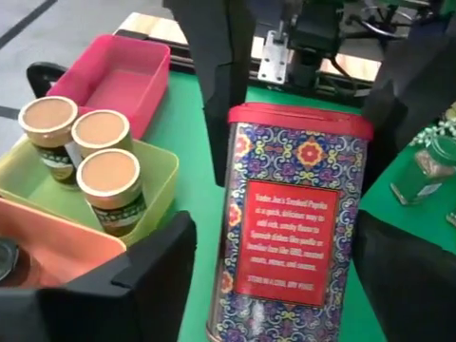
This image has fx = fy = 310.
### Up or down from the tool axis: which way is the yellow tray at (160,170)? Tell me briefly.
It's down.

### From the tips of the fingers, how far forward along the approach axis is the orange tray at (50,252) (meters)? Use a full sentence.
The along-axis distance from the fingertips to the orange tray at (50,252) works out to 0.196 meters.

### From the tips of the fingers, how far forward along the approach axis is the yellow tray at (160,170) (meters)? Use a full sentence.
The along-axis distance from the fingertips to the yellow tray at (160,170) works out to 0.288 meters.

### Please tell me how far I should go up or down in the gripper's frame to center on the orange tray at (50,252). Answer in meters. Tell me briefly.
Move the gripper 0.145 meters down.

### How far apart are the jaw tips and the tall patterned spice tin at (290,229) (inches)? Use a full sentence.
Distance from the claw tips to the tall patterned spice tin at (290,229) is estimated at 0.6 inches.

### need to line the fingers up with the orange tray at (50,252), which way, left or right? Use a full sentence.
Compared with the jaws, the orange tray at (50,252) is off to the left.

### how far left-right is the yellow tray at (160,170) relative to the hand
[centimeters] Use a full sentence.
The left-right offset of the yellow tray at (160,170) with respect to the end effector is 12.1 centimeters to the left.

